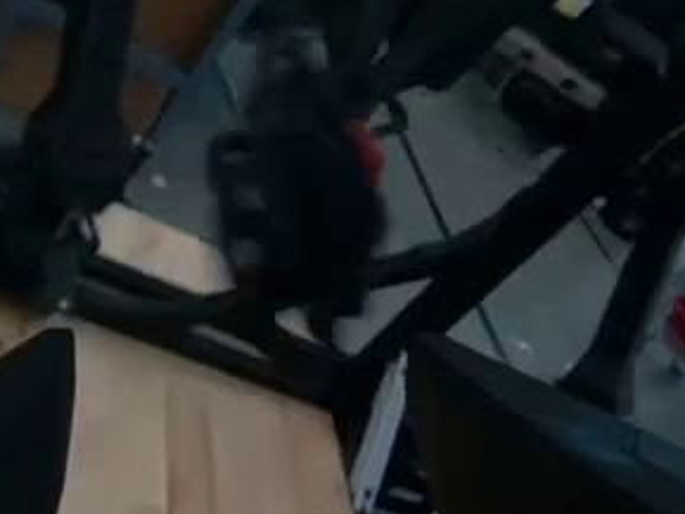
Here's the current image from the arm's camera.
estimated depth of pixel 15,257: 0.592 metres
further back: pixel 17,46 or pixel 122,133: pixel 17,46
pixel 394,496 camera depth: 0.887 metres
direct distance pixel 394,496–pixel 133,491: 0.393 metres
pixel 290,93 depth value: 0.272 metres
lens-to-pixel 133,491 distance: 0.567 metres
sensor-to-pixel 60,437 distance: 0.093 metres
